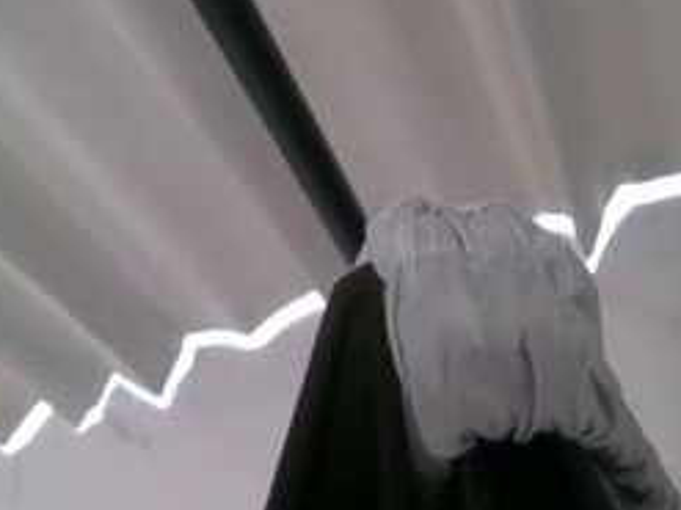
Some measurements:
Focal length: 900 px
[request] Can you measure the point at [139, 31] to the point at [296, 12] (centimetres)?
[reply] 19.8cm
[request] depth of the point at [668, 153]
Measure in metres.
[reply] 1.420m
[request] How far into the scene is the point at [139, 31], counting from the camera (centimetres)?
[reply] 112.7cm
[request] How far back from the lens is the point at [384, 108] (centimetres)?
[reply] 128.3cm
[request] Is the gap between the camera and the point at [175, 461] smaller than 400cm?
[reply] Yes
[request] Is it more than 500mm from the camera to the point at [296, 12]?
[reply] Yes
